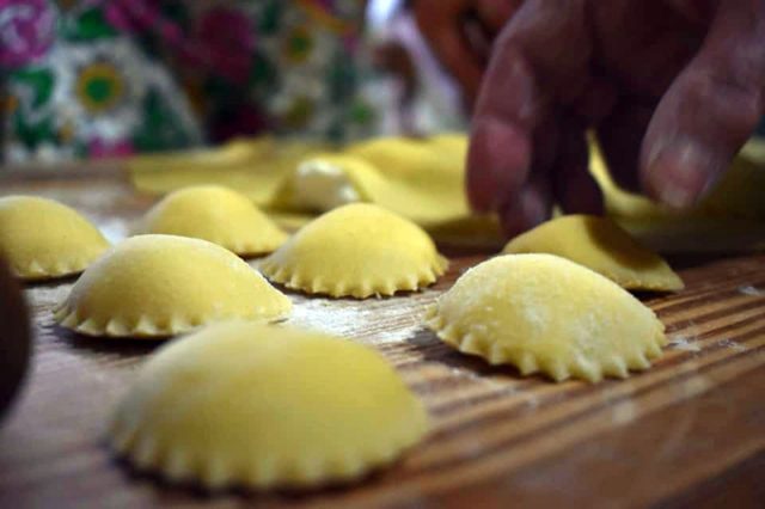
real length of the yellow ravioli at x=265, y=410 (centimetres)	5.8
